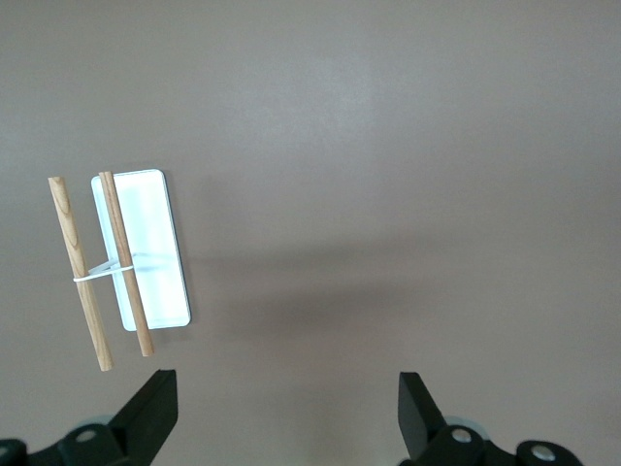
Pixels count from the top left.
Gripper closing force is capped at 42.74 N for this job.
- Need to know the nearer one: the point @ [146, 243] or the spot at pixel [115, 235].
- the spot at pixel [115, 235]
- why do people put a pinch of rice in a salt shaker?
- The rice absorbs moisture so the salt doesn't clump.
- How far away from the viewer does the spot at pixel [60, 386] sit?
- 61.4 cm
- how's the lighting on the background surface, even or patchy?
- It's patchy, with a soft bright area near the top and blurry darker shadows around the middle.
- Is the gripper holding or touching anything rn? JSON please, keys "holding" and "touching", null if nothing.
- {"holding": null, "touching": null}
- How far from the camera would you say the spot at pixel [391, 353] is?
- 58.6 cm
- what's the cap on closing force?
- The closing force is capped at 42.74 N.
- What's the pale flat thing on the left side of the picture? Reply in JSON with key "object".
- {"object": "white rectangular panel with rounded corners"}
